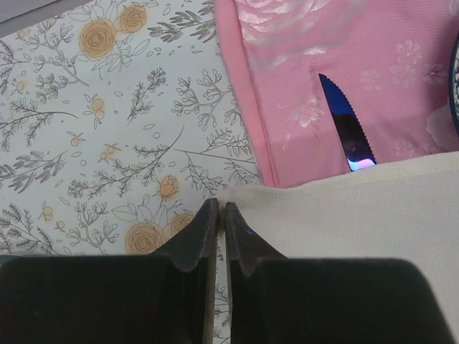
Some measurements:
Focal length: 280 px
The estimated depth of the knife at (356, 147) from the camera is 21.5 centimeters.
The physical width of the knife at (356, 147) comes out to 1.7 centimeters.
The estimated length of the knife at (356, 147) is 7.2 centimeters.
